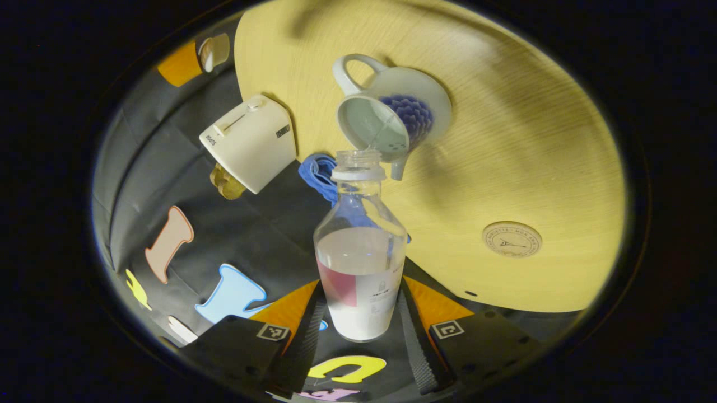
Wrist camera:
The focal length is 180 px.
- estimated 3D distance, the blue towel at (320, 174) to the bottle at (359, 263): 11.7 in
- estimated 3D distance, the spot at pixel (459, 162) to the spot at pixel (241, 262): 22.3 in
- estimated 3D distance, the spot at pixel (468, 106) to the toaster at (250, 143): 12.6 in
- estimated 3D distance, the spot at pixel (227, 219) to the spot at pixel (302, 197): 9.5 in
- estimated 3D distance, the spot at pixel (489, 141) to the spot at pixel (466, 234): 8.0 in
- the bottle at (359, 263)/the spot at pixel (489, 141) closer to camera: the bottle at (359, 263)
